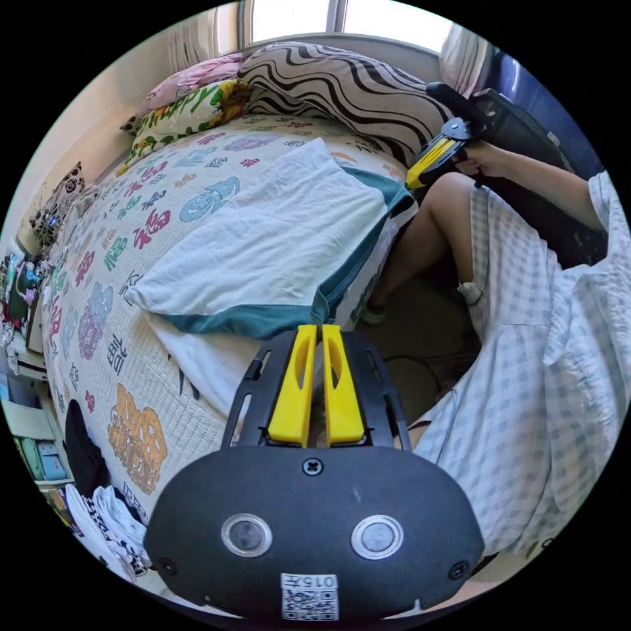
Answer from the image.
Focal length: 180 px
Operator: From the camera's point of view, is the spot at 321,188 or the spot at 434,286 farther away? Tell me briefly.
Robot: The spot at 434,286, I'd say.
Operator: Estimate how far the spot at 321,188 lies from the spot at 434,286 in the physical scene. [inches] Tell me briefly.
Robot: About 37.9in apart.
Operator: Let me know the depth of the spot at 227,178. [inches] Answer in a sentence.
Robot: Its depth is about 15.1in.
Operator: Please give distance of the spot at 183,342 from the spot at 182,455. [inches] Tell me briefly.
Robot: About 7.5in apart.
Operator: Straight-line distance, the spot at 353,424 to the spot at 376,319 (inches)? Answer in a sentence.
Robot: It comes to 33.0in.
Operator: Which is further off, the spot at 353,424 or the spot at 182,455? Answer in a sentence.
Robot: The farther one is the spot at 182,455.
